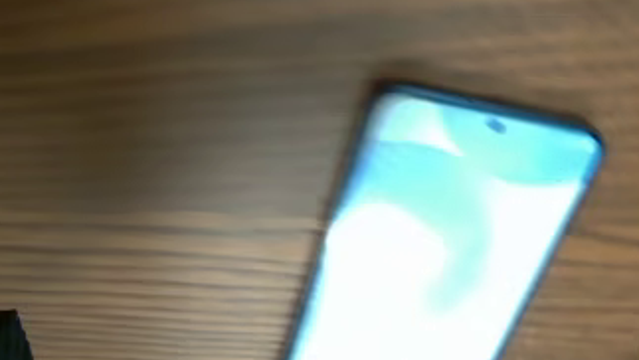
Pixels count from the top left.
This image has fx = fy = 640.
The straight-line distance between pixel x=368, y=56 and the phone at x=446, y=277 is 8.1 centimeters.
From the lens, the phone at x=446, y=277 is about 21.7 centimeters away.
In this photo, of pixel x=129, y=343 and pixel x=368, y=56, the more distant one is pixel x=129, y=343.
Pixel x=541, y=0 sits 17.7 centimeters from the camera.
The distance separating pixel x=541, y=0 and pixel x=272, y=8 is roughly 7.6 centimeters.
